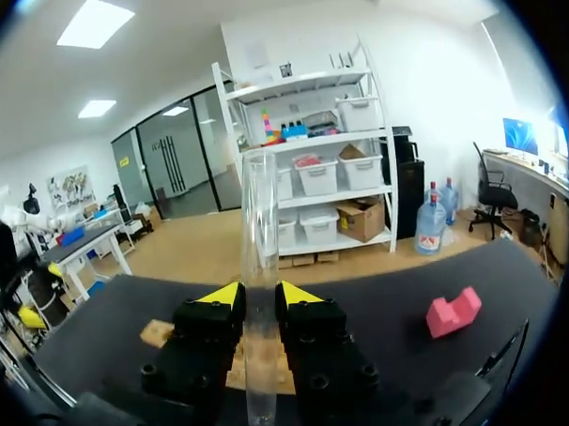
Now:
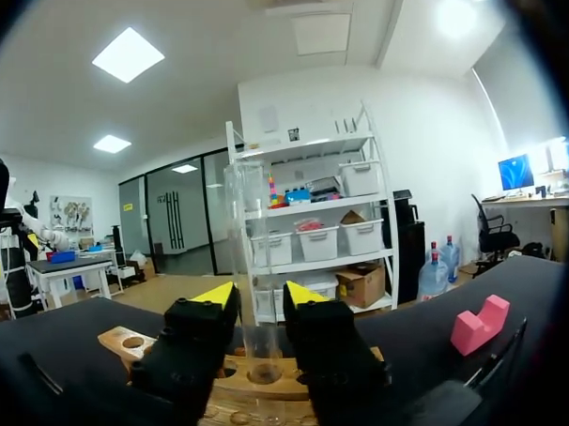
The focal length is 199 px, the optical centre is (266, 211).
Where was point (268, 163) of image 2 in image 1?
[260, 98]
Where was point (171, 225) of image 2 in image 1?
[169, 170]
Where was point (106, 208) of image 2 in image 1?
[103, 170]
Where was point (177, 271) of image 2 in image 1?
[182, 213]
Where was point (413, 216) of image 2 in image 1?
[413, 153]
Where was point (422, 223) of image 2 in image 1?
[421, 162]
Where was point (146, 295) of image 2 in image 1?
[156, 244]
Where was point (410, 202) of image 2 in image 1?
[410, 139]
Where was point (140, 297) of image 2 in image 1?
[151, 249]
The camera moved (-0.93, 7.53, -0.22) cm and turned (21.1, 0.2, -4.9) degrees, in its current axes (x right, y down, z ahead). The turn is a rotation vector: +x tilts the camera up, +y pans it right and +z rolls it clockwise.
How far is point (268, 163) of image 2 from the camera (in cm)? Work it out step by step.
In image 1: (260, 98)
Lens distortion: too large to triangulate
Depth by eye ≈ 187.7 cm
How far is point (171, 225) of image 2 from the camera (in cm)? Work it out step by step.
In image 1: (169, 170)
Lens distortion: too large to triangulate
Depth by eye ≈ 370.9 cm
